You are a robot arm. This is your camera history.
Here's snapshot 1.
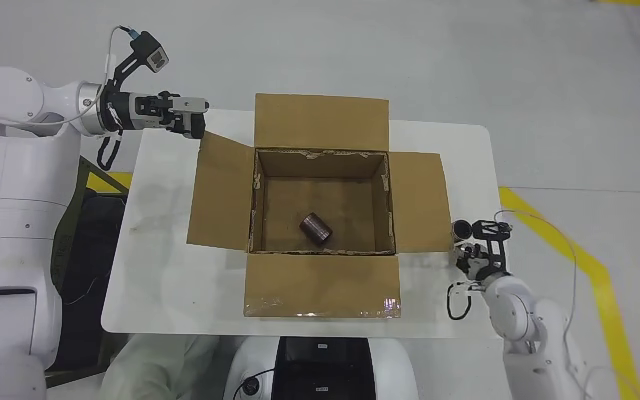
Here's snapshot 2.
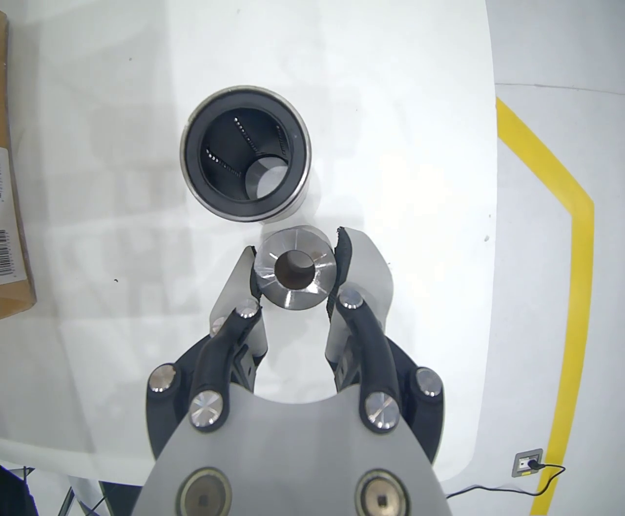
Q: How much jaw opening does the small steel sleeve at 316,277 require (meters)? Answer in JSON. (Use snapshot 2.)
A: {"value_m": 0.036}
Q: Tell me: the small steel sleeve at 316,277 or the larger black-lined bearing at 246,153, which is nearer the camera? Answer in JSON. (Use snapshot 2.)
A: {"value": "small steel sleeve"}
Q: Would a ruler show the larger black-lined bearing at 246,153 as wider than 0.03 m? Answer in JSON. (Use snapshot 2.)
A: {"value": true}
